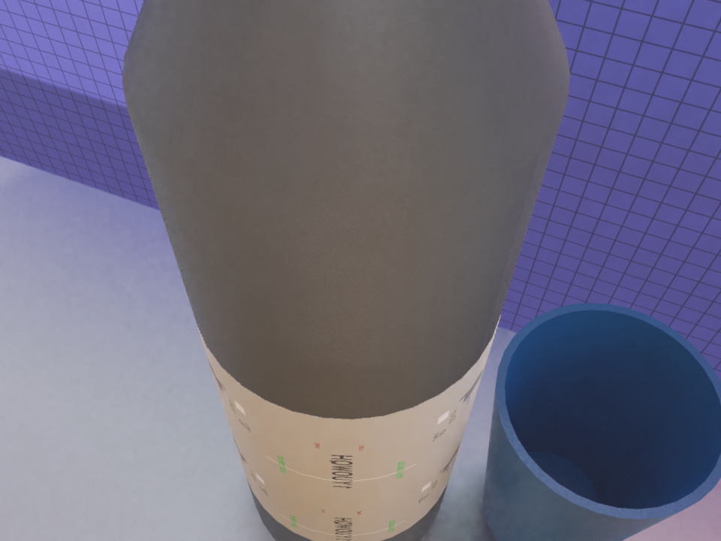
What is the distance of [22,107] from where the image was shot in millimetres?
648

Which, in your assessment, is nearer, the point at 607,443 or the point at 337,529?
the point at 337,529

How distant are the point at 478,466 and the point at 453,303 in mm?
210

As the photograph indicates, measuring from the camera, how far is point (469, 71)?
117 millimetres

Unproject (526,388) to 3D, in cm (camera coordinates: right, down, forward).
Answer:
(6.5, 4.7, 29.4)

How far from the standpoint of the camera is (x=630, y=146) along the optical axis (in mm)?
431

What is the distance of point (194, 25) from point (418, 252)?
53 millimetres

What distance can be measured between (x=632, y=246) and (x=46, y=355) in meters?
0.362

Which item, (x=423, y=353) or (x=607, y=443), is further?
(x=607, y=443)

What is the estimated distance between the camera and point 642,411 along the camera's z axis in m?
0.288

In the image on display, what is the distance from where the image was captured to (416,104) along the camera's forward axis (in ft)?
0.380

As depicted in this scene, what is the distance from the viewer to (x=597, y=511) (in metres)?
0.224

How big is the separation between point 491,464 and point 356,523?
0.189ft

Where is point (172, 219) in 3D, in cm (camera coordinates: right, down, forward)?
(-3.8, -1.0, 14.9)

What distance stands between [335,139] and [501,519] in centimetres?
22.5

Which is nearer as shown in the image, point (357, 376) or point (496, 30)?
point (496, 30)

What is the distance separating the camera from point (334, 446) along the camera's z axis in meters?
0.201

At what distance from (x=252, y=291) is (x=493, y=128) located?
0.184ft

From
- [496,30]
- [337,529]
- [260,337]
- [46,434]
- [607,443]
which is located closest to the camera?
[496,30]

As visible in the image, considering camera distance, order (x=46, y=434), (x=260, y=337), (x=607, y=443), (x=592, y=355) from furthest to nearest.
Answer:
1. (x=46, y=434)
2. (x=607, y=443)
3. (x=592, y=355)
4. (x=260, y=337)

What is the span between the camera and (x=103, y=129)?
0.627m

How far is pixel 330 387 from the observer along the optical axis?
6.79 inches

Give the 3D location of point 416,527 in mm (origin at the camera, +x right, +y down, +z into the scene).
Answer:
(22, 101, 294)
